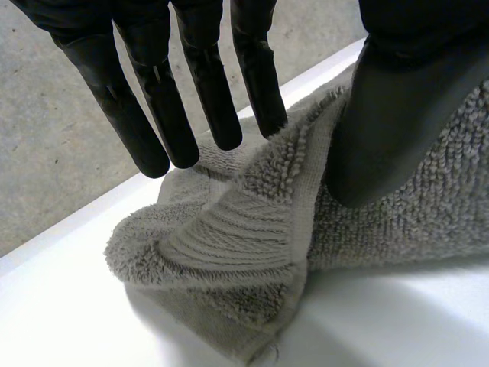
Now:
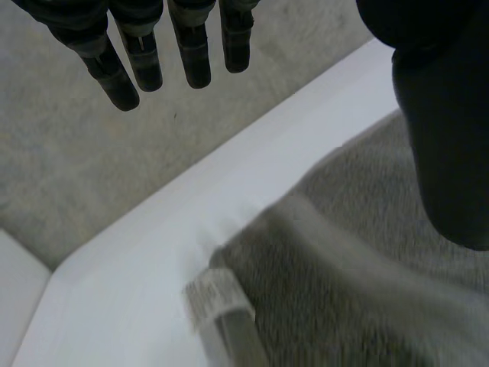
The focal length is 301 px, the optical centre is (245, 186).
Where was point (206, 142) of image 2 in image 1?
[92, 188]
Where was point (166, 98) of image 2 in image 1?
[46, 143]
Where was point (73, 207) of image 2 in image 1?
out of view
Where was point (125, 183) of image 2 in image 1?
out of view
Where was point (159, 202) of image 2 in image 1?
[23, 252]
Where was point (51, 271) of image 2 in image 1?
out of view
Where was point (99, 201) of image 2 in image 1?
out of view
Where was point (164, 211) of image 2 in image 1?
[20, 262]
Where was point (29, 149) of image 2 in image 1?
out of view
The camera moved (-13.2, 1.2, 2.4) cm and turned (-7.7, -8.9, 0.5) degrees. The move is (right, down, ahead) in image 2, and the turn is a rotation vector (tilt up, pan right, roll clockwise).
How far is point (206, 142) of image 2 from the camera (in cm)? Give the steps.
Match in image 1: (92, 188)
Lens distortion: small
Corrected for the turn = (92, 188) rotated by (7.7, 8.9, -0.5) degrees = (146, 149)
Shift in x = 146 − 206 = -60 px
Pixels from centre = 146 − 245 = -99 px
Depth = (focal length × move right − pixels from centre × move ahead) ÷ shift = (301 × (-13.2) − (-99) × 2.4) ÷ (-60) = (-3973.2 − (-237.6)) ÷ (-60) = -3735.6 ÷ (-60) = 62.3 cm
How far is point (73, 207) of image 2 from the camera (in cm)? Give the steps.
Match in image 1: out of view, so can't triangulate
Depth by eye ≈ 55.3 cm
